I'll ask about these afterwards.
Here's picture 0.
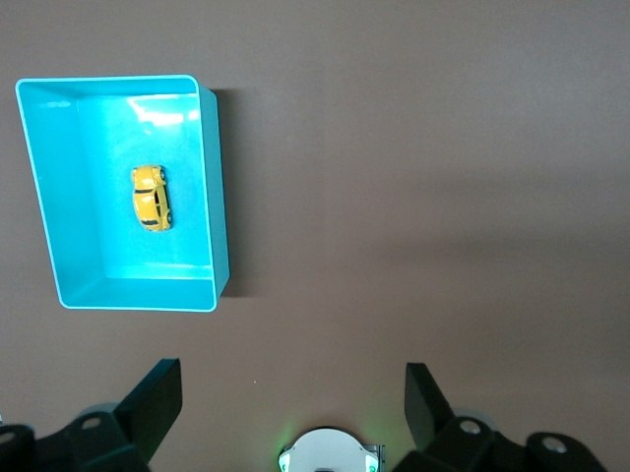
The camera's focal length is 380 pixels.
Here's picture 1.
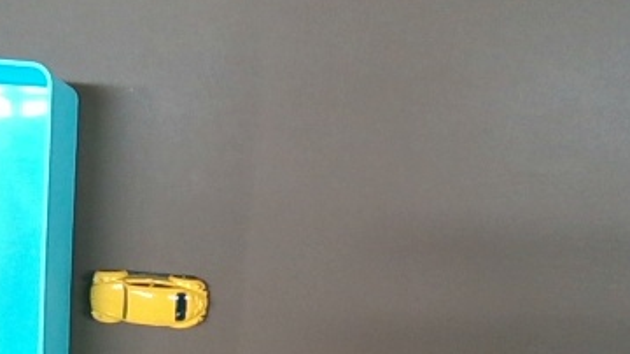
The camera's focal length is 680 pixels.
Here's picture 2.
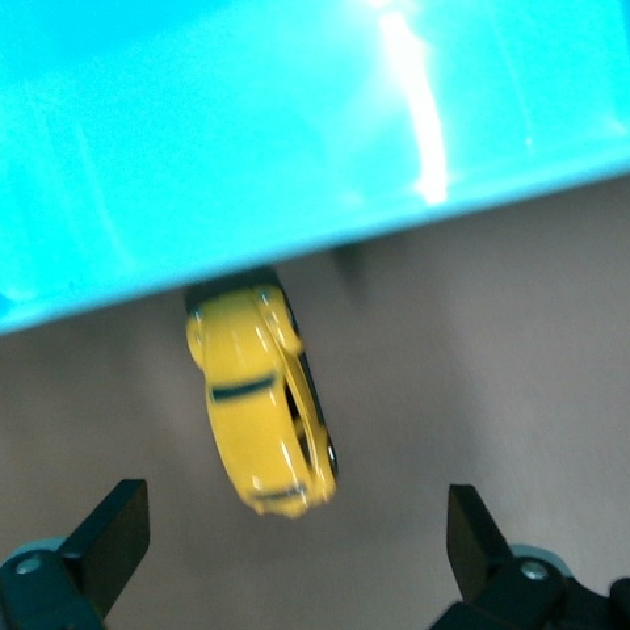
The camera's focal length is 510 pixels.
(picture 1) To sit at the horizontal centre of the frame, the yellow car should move right.
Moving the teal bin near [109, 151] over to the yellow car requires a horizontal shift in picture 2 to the right.
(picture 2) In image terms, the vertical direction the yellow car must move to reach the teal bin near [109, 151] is up.
